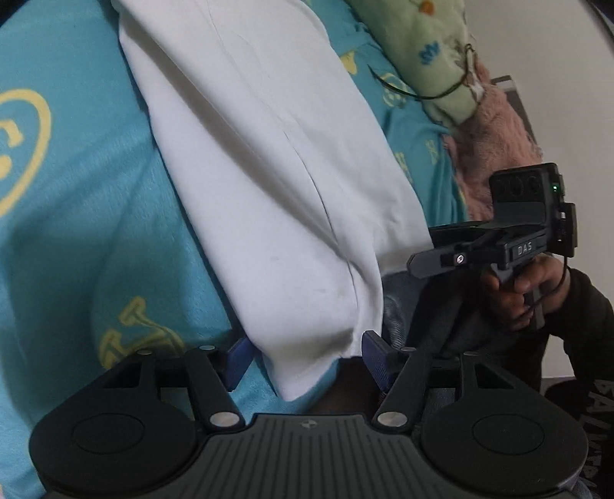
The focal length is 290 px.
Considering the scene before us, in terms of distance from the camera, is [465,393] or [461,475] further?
[465,393]

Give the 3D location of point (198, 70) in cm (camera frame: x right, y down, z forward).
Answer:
(-6.4, -11.3, 12.7)

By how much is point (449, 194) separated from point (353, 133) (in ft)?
1.100

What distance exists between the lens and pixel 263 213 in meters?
0.171

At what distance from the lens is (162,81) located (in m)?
0.134

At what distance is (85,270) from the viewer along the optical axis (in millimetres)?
113

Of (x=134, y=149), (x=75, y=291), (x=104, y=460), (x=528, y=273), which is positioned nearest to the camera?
(x=104, y=460)

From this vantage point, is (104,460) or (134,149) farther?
(134,149)

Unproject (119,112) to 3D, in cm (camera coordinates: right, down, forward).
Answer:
(-11.8, -9.5, 12.8)

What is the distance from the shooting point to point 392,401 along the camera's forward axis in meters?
0.068

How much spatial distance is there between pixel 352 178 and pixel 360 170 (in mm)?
12

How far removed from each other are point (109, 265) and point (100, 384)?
0.076 metres

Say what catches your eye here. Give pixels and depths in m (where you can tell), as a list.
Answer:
- green patterned blanket (429, 50): 0.406 m
- pink fluffy blanket (495, 146): 0.458 m
- black cord (415, 96)
- teal bed sheet (77, 214): 0.111 m
- long white garment (268, 184): 0.170 m

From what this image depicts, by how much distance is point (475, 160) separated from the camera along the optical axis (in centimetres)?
49.7

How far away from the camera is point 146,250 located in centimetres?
13.6

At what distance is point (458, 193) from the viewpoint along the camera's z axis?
50.3 centimetres

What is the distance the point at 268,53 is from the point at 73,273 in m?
0.212

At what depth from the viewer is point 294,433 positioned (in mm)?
56
